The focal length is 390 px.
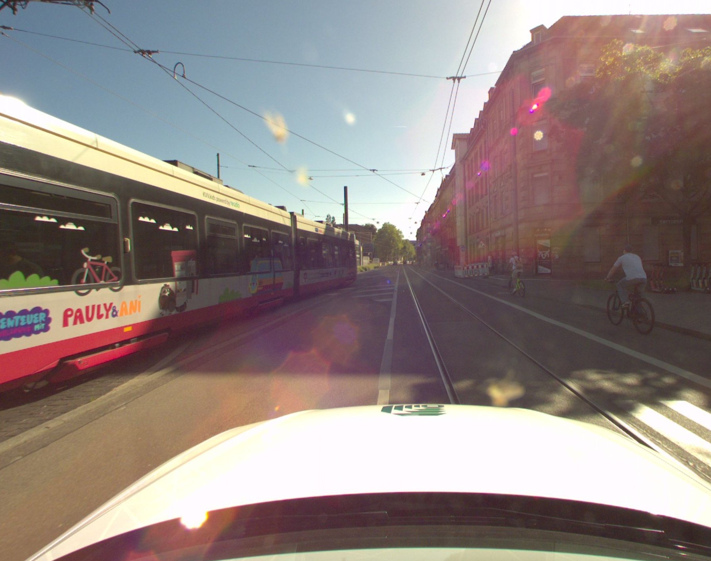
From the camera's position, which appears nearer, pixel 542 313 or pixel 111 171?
pixel 111 171

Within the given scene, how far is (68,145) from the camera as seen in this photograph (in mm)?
5108

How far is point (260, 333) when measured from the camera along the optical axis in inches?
344

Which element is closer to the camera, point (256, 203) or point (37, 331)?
point (37, 331)

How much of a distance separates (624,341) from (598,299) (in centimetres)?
672

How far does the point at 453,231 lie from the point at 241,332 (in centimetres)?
5643

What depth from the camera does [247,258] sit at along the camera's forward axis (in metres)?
10.2

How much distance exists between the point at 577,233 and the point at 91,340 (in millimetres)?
25076

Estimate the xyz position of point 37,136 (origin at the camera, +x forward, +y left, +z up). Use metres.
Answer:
(4.80, 3.51, 1.62)

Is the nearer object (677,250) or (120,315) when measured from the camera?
(120,315)

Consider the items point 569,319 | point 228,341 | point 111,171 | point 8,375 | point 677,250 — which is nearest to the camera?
point 8,375

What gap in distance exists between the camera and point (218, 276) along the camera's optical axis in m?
8.57

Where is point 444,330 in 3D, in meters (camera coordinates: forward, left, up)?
(8.13, -1.96, -1.06)

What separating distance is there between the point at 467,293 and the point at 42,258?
15.0 meters

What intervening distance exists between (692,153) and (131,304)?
19.8 metres

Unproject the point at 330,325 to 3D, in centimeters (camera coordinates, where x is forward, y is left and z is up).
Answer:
(944, 51, -103)

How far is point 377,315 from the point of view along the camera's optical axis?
35.3 ft

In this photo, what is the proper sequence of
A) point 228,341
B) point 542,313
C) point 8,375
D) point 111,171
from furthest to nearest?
point 542,313 > point 228,341 > point 111,171 > point 8,375

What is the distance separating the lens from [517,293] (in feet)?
52.7

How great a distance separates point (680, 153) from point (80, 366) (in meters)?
20.2

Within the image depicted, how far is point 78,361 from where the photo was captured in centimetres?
533

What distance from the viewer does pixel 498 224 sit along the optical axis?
32.2 metres

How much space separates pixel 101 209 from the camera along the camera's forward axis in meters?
8.53
